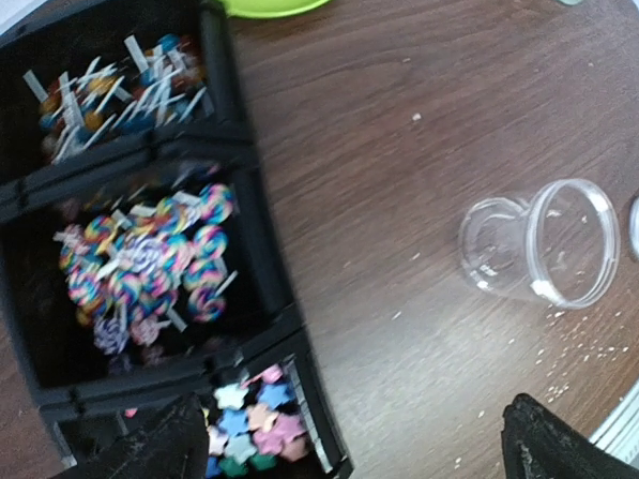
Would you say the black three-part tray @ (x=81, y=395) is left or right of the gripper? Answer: Left, as far as I can tell.
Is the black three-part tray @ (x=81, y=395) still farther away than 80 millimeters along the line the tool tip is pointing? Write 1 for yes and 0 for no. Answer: 0
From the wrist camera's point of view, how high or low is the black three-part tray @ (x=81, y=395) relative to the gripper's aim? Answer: It's 57 millimeters down.
